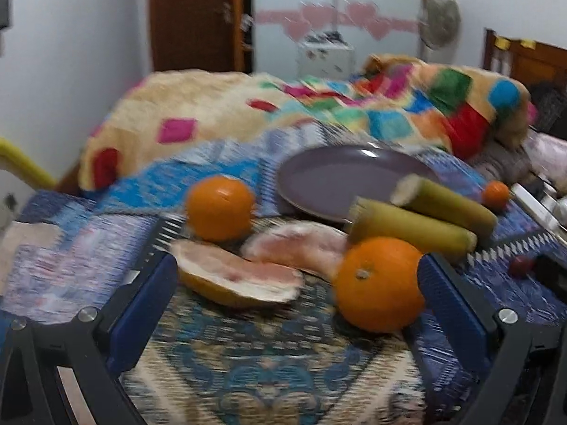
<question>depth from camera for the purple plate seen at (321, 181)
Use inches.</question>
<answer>13.3 in, roughly.</answer>
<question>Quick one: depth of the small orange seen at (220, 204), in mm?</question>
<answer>Looks like 235 mm.</answer>
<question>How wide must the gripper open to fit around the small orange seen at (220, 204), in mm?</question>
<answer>My estimate is 60 mm.</answer>
